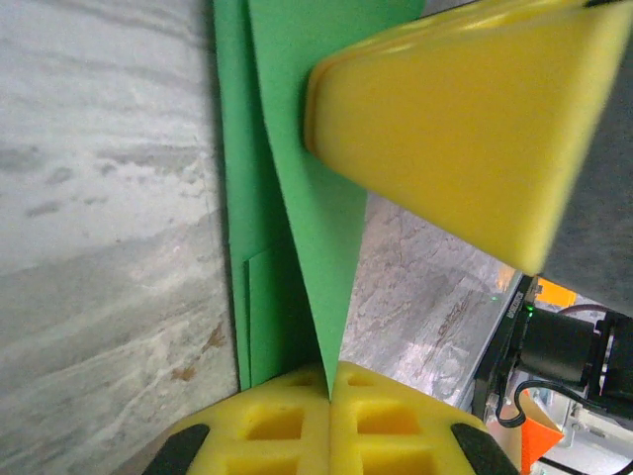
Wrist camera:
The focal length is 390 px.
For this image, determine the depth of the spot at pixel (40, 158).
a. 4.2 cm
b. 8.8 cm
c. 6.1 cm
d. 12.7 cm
a
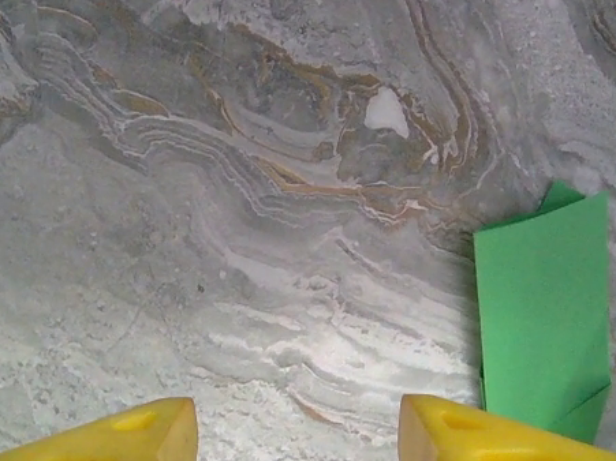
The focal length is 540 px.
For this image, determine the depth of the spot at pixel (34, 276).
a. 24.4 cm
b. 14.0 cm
b
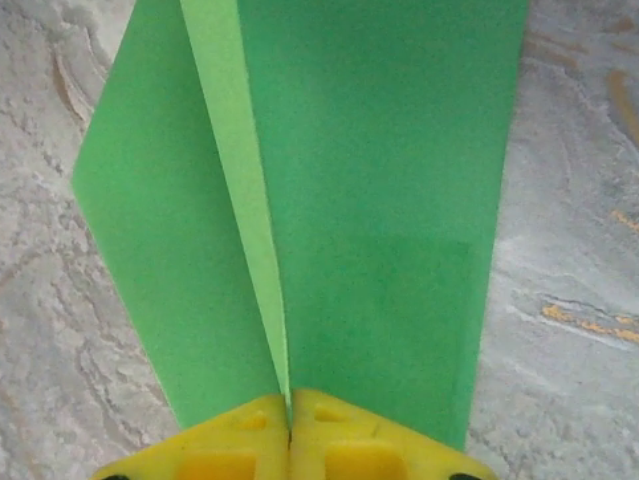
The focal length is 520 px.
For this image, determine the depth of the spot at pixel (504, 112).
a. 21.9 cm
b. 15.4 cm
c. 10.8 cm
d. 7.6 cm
c
